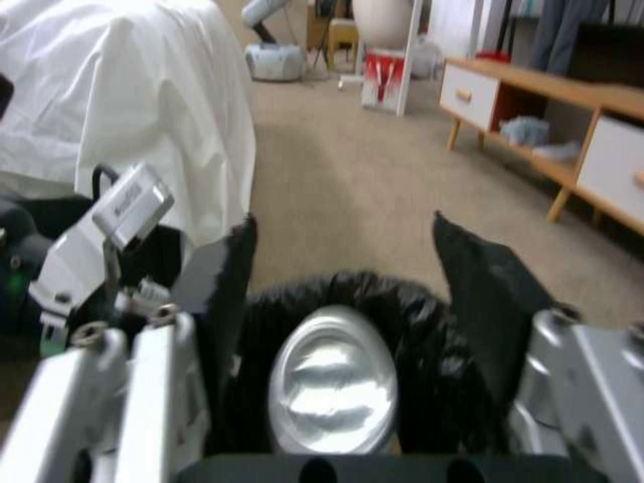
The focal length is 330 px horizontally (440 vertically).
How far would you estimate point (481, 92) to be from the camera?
161.7 centimetres

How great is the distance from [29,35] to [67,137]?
0.319 feet

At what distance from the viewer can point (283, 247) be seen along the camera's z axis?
1074mm

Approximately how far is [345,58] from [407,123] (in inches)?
75.62

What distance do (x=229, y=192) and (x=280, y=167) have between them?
1047 mm

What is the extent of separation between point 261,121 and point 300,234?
46.14 inches

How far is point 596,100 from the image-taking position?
43.39 inches

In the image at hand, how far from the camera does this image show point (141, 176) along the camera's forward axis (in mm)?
208

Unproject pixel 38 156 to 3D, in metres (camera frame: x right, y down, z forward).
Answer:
(-0.363, -0.077, 0.417)

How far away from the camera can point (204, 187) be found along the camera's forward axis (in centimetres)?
50.6

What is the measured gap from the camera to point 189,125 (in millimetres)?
490

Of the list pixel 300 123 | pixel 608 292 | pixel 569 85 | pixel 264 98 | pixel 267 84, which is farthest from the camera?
pixel 267 84

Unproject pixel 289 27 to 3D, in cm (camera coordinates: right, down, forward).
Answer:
(-35.7, -169.8, 353.8)

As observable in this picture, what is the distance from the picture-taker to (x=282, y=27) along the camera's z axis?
11.479 ft

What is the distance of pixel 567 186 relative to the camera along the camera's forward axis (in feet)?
3.903

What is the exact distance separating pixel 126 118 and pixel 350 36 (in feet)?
11.990

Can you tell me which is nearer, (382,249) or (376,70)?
(382,249)

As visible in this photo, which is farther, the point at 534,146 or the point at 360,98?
the point at 360,98

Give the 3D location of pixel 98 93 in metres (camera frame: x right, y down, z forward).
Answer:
(-0.280, -0.135, 0.408)

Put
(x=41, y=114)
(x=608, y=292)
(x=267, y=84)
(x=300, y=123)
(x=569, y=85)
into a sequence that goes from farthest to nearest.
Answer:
(x=267, y=84) → (x=300, y=123) → (x=569, y=85) → (x=608, y=292) → (x=41, y=114)

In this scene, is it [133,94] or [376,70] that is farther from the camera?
[376,70]

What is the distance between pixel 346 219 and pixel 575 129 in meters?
1.020

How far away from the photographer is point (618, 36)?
1.321 metres
